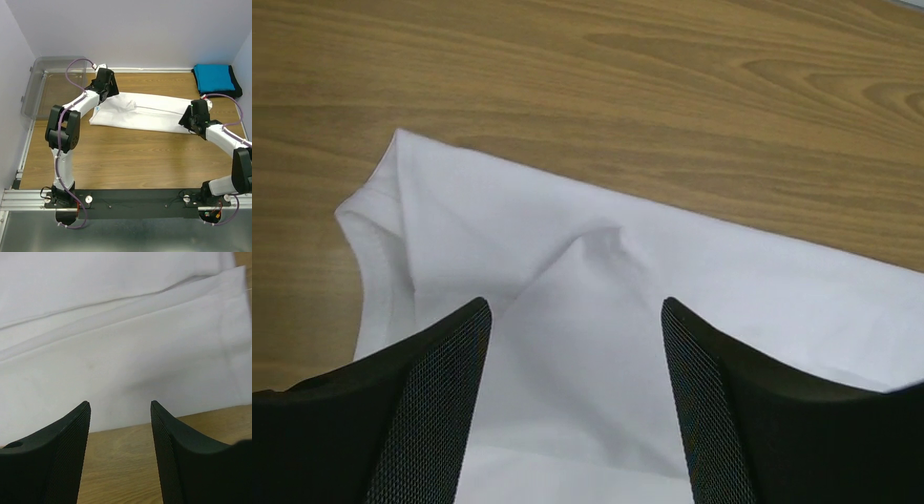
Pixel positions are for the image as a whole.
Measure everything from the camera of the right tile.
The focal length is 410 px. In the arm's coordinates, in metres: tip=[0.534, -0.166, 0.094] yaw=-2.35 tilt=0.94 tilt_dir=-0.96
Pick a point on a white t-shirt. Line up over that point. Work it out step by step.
White t-shirt: at (598, 314)
Going straight down, the gripper lands at: (545, 291)
Error right in the picture ≈ 0.030 m
Error up in the picture ≈ -0.014 m
Picture right, in the arm's axes = (cos(yaw), sin(yaw)) = (cos(-2.35), sin(-2.35)) = (-0.703, -0.711)
Picture up, in the arm's axes = (-sin(yaw), cos(yaw)) = (0.711, -0.703)
Move = error right × picture right + error up × picture up = 0.030 × (-0.703, -0.711) + (-0.014) × (0.711, -0.703) = (-0.031, -0.011) m
Target = tip + move = (0.534, -0.166) + (-0.031, -0.011) = (0.503, -0.177) m
Distance to move = √((-0.031)² + (-0.011)²) = 0.033 m
Lined up already (within 0.02 m)? 0.033 ≥ 0.02, so no
